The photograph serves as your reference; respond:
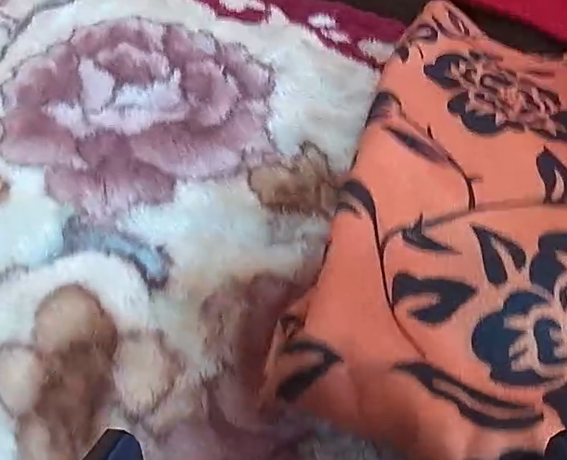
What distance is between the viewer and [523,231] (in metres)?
0.147

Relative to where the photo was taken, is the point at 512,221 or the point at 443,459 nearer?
the point at 443,459

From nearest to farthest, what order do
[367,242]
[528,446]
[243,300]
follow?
[528,446] → [367,242] → [243,300]

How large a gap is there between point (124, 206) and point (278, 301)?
0.232 feet

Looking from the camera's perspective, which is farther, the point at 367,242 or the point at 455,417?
the point at 367,242

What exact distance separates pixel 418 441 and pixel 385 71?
0.158m

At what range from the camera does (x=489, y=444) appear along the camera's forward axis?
11.2 centimetres

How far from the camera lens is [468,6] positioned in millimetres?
324

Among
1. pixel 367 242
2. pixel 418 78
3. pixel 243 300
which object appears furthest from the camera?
pixel 418 78

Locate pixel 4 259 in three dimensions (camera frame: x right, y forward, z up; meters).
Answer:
(-0.104, 0.163, -0.008)

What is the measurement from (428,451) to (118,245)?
127 mm

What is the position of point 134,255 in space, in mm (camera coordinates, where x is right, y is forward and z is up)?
(-55, 176, -8)

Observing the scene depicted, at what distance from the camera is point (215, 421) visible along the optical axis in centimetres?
14.9

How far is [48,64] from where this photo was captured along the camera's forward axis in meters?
0.227

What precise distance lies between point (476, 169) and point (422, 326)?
0.070 metres

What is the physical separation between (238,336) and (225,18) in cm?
19.7

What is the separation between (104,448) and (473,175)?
14.5cm

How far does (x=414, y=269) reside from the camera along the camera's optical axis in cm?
14.1

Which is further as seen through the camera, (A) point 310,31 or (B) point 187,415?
(A) point 310,31

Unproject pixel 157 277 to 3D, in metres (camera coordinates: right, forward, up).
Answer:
(-0.045, 0.173, -0.016)

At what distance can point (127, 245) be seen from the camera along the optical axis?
0.178 m

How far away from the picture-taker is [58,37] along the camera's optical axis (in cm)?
24.3

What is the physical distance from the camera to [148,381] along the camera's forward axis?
0.496 feet
